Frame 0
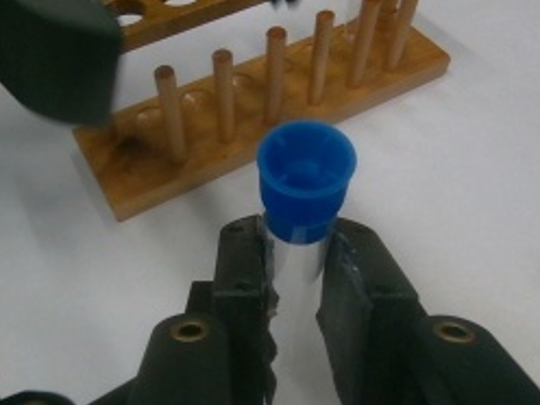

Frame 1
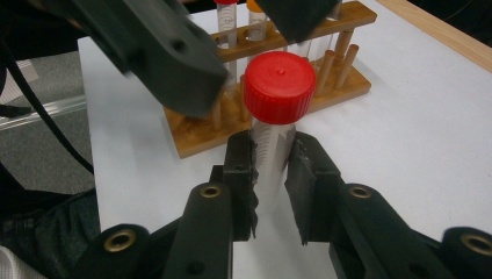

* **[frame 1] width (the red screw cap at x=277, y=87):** 0.016 m
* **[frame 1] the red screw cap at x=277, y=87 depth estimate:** 0.055 m
